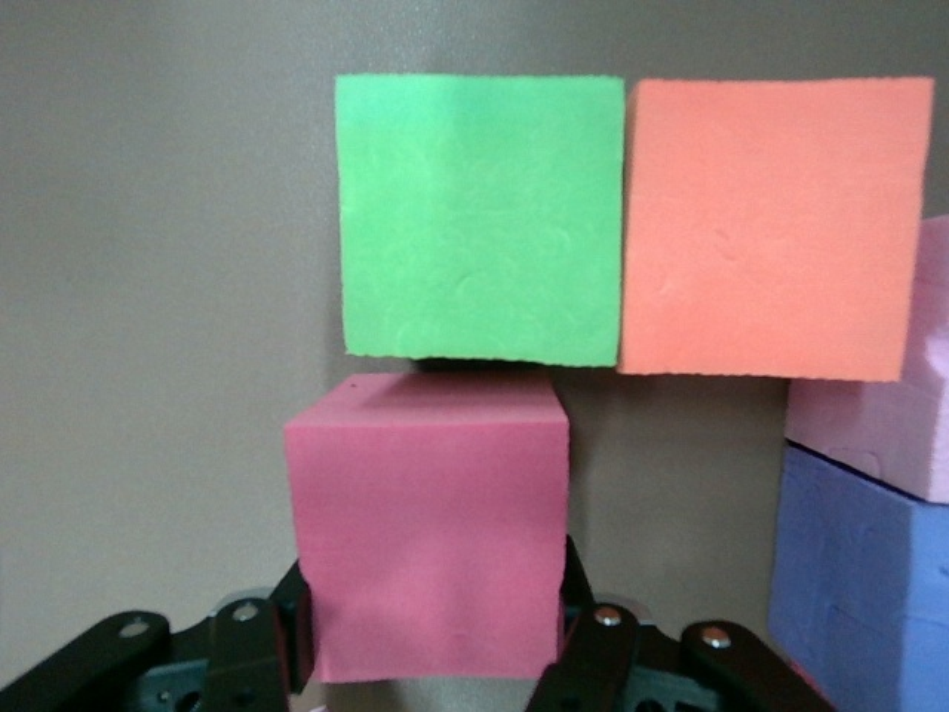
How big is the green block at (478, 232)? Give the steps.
Real span: about 5.7 cm
Edge pixels: (477, 358), (480, 78)
Span in the image = sqrt((480 - 477)^2 + (358 - 78)^2) = 280 px
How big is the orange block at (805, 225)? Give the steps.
Real span: about 5.9 cm
Edge pixels: (625, 219), (919, 230)
Span in the image = sqrt((919 - 625)^2 + (230 - 219)^2) = 294 px
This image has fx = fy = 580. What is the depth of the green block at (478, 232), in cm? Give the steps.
Distance = focal length * real span / span in the image = 580 * 5.7 / 280 = 11.8 cm
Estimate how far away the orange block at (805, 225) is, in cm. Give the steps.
Distance = focal length * real span / span in the image = 580 * 5.9 / 294 = 11.6 cm
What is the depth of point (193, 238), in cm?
18.5
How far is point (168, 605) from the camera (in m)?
0.194
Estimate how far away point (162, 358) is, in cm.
18.8
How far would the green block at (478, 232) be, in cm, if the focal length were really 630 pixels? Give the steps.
Distance = focal length * real span / span in the image = 630 * 5.7 / 280 = 12.8 cm
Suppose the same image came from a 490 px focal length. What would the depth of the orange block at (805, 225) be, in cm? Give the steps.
Distance = focal length * real span / span in the image = 490 * 5.9 / 294 = 9.8 cm
